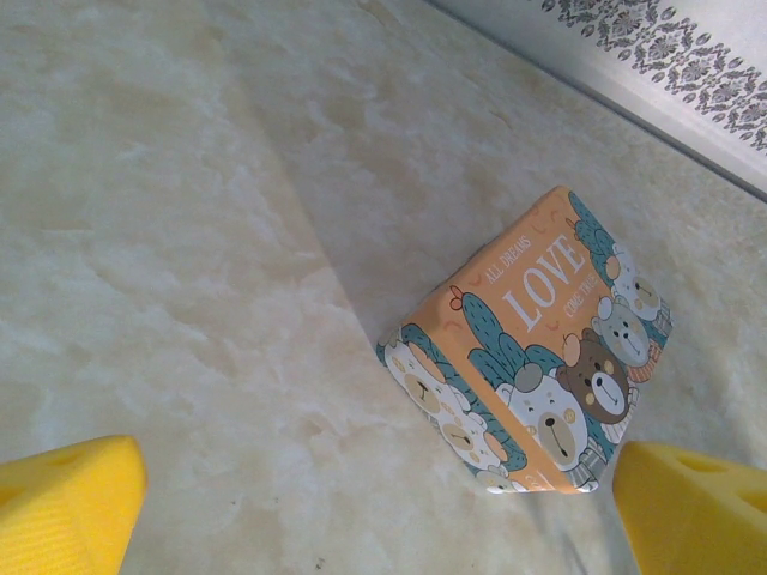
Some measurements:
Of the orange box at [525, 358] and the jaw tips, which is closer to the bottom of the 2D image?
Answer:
the jaw tips
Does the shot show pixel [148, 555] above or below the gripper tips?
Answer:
below
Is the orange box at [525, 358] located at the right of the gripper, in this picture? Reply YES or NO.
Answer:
YES
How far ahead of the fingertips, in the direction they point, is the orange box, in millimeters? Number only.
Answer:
143
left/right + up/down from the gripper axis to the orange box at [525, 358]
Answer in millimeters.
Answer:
79 to the right, 72 down
